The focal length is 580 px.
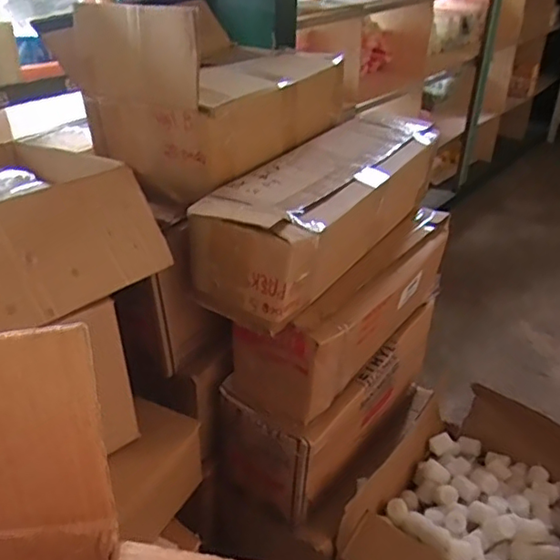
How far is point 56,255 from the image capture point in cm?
61.9

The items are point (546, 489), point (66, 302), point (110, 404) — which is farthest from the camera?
point (546, 489)

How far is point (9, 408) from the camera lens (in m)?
0.354

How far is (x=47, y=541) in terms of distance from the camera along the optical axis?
41.4 cm

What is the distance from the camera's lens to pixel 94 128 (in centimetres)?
97.6

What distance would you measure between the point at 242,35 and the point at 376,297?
87.7 centimetres

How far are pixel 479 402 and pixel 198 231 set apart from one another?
78.5 centimetres

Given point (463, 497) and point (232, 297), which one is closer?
point (232, 297)

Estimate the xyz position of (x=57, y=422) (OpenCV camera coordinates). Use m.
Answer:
(-0.140, 0.090, 0.365)

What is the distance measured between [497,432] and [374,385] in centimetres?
40.7

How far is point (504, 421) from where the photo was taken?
48.06 inches

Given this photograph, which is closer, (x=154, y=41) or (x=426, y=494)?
(x=154, y=41)

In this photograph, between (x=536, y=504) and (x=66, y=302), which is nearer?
(x=66, y=302)

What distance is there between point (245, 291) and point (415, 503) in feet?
2.017

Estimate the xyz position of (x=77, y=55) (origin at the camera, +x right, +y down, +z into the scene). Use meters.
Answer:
(-0.322, -0.358, 0.921)

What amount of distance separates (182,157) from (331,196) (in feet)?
0.764

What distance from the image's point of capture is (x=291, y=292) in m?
0.780

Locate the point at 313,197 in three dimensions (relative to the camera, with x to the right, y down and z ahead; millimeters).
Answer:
(48, -118, 823)

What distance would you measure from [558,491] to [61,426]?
105.9 cm

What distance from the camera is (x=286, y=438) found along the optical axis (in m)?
0.891

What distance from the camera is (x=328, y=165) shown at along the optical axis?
0.950 meters

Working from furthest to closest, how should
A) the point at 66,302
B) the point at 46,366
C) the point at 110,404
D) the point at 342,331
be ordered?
the point at 342,331, the point at 110,404, the point at 66,302, the point at 46,366

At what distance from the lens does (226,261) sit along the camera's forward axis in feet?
2.582
